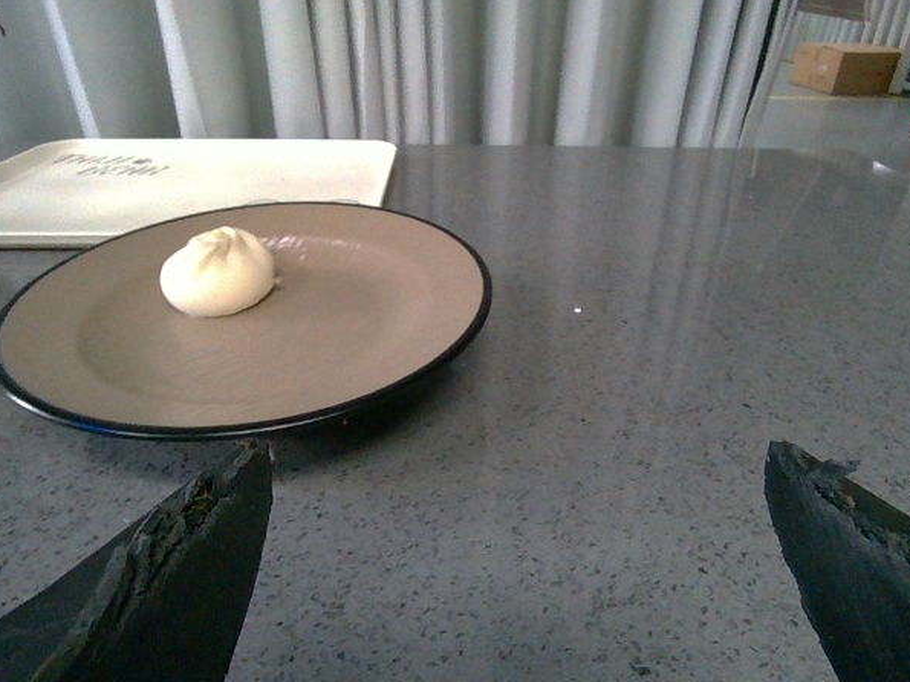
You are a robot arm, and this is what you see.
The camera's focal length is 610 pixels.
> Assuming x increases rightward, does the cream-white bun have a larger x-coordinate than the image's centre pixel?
no
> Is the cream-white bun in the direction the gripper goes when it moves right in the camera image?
no
